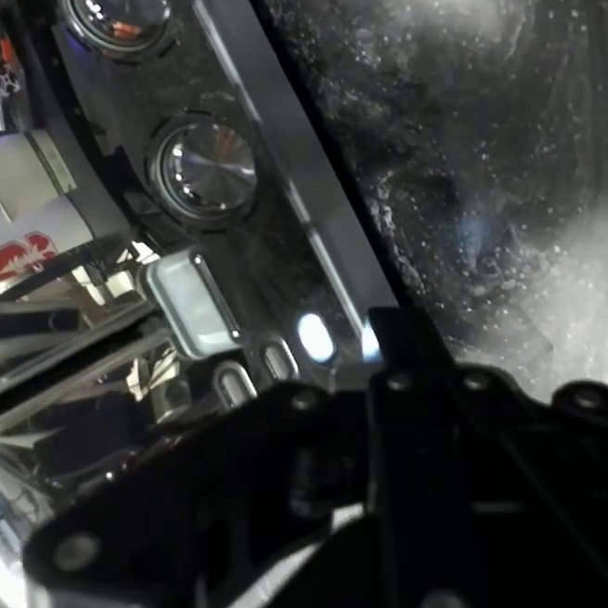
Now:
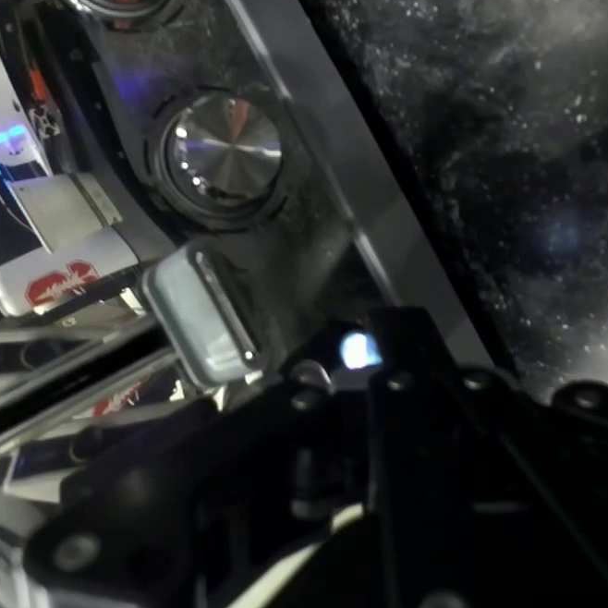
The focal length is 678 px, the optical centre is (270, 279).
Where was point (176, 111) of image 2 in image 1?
[170, 132]
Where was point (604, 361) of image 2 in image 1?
[497, 337]
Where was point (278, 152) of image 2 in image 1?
[253, 170]
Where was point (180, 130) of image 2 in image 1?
[176, 150]
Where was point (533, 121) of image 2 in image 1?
[450, 154]
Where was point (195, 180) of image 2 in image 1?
[185, 189]
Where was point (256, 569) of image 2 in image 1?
on the gripper
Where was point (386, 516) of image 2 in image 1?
on the gripper
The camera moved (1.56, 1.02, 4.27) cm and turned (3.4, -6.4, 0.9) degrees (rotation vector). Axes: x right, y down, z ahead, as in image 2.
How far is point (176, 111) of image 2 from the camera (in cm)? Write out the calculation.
Match in image 1: (170, 132)
Lens distortion: small
With the camera's turn undone = (170, 132) rotated by (-3.4, 6.4, -0.9) degrees = (245, 176)
Parallax in x = 245 - 176 = 69 px
Pixels from centre = 245 - 270 = -25 px
Depth = (focal length * move right - pixels from centre * move ahead) / parallax = (678 * 1.56 - (-25) * 4.27) / 69 = (1057.68 - (-106.75)) / 69 = 1164.43 / 69 = 16.9 cm
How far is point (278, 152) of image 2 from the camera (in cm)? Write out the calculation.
Match in image 1: (253, 170)
Lens distortion: small
With the camera's turn undone = (253, 170) rotated by (-3.4, 6.4, -0.9) degrees = (327, 210)
Parallax in y = 210 - 152 = 58 px
Pixels from centre = 210 - 279 = -69 px
Depth = (focal length * move down - pixels from centre * move ahead) / parallax = (678 * 1.02 - (-69) * 4.27) / 58 = (691.56 - (-294.63)) / 58 = 986.19 / 58 = 17.0 cm
